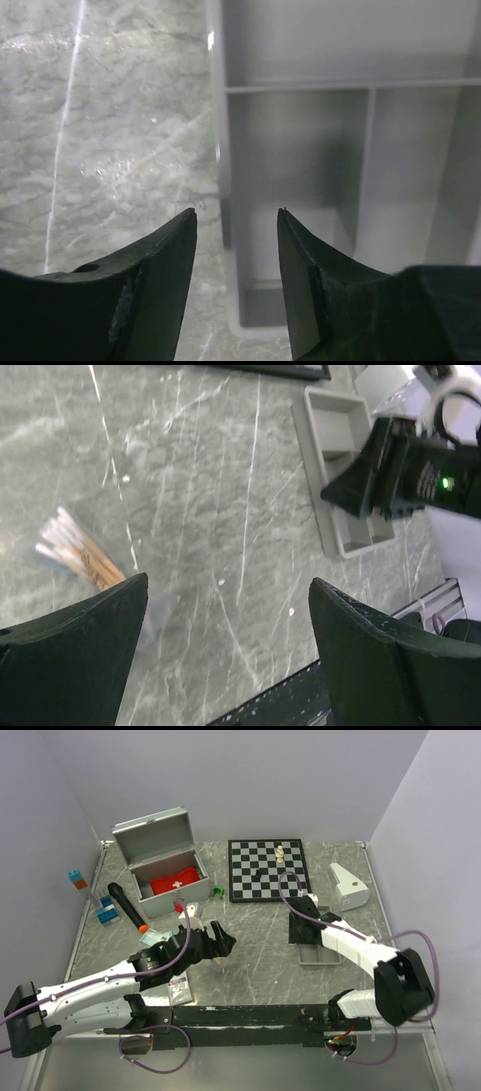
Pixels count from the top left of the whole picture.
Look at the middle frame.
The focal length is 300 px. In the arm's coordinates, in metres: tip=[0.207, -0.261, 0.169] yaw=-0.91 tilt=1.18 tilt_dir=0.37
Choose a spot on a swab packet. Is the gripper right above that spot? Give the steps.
Swab packet: at (79, 553)
Where the gripper would land: (139, 592)
Gap right in the image ≈ -0.056 m
Gap up in the image ≈ 0.029 m
Image right, in the arm's axes = (cos(yaw), sin(yaw)) = (cos(-0.91), sin(-0.91)) = (0.614, -0.790)
Image up, in the arm's axes = (-sin(yaw), cos(yaw)) = (0.790, 0.614)
Move = gap right × image right + gap up × image up = -0.056 × (0.614, -0.790) + 0.029 × (0.790, 0.614) = (-0.011, 0.062) m
Target = tip + move = (0.207, -0.261) + (-0.011, 0.062) = (0.196, -0.199) m
Distance to move = √((-0.011)² + 0.062²) = 0.063 m
Lined up (within 0.02 m)? 0.063 ≥ 0.02, so no
